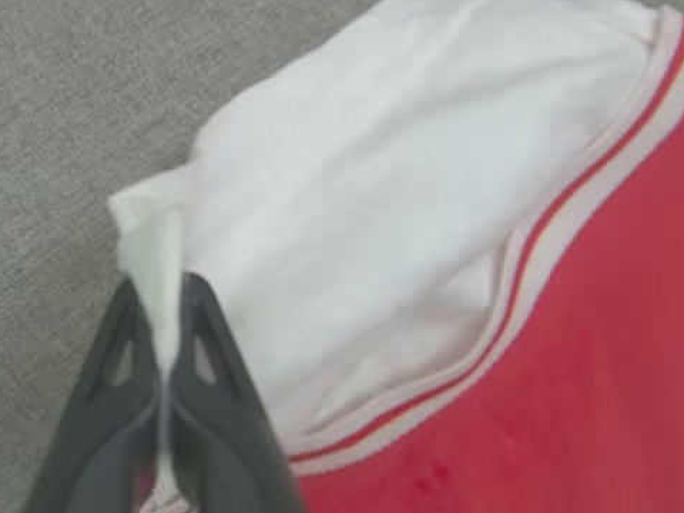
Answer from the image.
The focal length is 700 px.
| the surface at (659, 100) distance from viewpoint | 175mm |
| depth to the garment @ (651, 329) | 173mm |
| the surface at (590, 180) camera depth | 173mm |
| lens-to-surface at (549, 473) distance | 169mm |
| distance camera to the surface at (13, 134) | 152mm |
